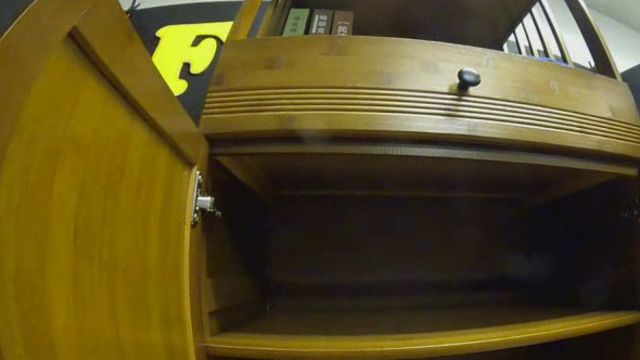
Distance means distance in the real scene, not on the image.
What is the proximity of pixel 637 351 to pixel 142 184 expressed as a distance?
59.7cm

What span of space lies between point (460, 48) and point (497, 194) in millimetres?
376

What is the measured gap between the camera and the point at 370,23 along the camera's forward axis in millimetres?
824

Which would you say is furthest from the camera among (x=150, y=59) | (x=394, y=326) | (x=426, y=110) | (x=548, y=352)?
(x=548, y=352)

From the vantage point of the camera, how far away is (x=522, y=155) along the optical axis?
34.2 centimetres

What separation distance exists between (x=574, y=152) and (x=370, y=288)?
0.458 m

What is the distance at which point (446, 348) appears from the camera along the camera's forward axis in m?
0.271

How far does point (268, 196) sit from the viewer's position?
0.640m

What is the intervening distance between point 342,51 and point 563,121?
0.924 ft

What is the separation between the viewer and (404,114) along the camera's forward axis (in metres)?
0.350

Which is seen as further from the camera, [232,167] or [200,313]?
[232,167]

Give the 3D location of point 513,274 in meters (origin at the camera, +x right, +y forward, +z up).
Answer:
(0.391, 0.600, -0.216)

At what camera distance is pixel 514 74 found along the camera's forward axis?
366 millimetres

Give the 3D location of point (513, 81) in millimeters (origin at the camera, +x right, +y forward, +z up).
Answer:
(225, 362, 146)

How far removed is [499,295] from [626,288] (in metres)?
0.298

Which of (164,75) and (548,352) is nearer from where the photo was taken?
(548,352)

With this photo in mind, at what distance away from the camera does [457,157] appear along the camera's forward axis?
0.348 meters

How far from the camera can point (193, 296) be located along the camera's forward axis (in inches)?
11.54

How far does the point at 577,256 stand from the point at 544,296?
14.0 centimetres

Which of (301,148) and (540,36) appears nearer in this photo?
(301,148)

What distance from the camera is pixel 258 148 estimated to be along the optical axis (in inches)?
14.30

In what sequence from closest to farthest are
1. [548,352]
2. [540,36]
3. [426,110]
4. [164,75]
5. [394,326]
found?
1. [426,110]
2. [394,326]
3. [548,352]
4. [540,36]
5. [164,75]

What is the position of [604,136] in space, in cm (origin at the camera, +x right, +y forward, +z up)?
(34.8, 32.7, 8.0)
